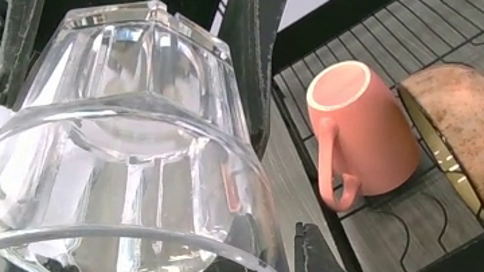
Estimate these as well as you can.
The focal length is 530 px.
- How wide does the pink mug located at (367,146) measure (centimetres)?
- around 7.9 centimetres
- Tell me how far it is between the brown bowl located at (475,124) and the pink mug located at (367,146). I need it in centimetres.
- around 11.0 centimetres
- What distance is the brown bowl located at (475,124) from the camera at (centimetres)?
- around 34.7 centimetres
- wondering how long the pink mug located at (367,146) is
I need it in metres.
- around 0.119 metres
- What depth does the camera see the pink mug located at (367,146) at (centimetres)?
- around 44.0 centimetres
